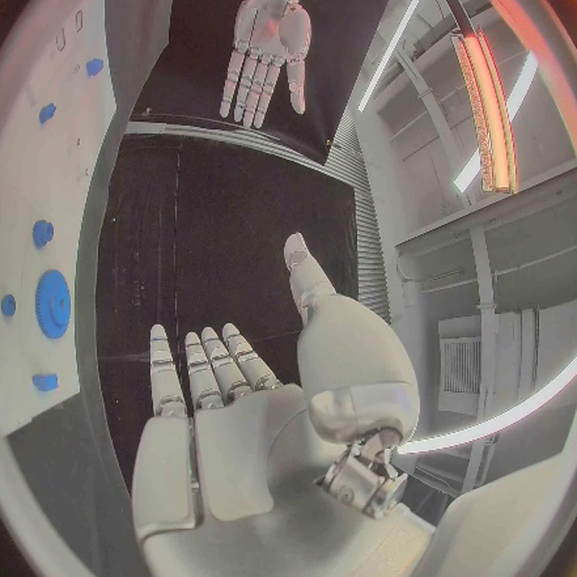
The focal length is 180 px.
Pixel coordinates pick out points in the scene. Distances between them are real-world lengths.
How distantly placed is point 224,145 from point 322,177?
0.65 m

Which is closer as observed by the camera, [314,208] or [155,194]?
[155,194]

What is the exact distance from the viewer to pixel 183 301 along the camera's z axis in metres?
0.67

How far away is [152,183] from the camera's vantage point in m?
0.58

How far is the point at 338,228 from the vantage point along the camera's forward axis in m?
1.13

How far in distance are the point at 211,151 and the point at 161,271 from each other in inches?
20.41

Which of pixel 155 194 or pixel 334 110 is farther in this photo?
pixel 334 110

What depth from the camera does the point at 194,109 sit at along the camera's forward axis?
2.117 ft

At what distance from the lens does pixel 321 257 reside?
40.65 inches

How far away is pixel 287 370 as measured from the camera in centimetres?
88.9

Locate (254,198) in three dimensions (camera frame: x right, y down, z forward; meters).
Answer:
(-0.170, -0.364, 0.830)

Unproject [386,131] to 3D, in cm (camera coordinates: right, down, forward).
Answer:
(138.0, -174.4, 185.7)

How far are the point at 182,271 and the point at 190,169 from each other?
15.21 inches

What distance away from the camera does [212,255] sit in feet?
2.40

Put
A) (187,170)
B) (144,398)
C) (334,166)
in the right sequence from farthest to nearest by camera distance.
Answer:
(334,166)
(187,170)
(144,398)

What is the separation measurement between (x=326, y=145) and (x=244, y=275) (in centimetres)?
86.3

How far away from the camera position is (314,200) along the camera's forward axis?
3.382 feet

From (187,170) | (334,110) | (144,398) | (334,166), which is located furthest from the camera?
(334,166)

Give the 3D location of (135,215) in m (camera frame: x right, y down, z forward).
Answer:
(-0.649, -0.246, 0.550)

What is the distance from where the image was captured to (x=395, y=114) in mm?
1713

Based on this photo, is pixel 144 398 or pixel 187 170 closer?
pixel 144 398

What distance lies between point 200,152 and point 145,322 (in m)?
0.67

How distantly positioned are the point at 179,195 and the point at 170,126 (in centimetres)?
32.1
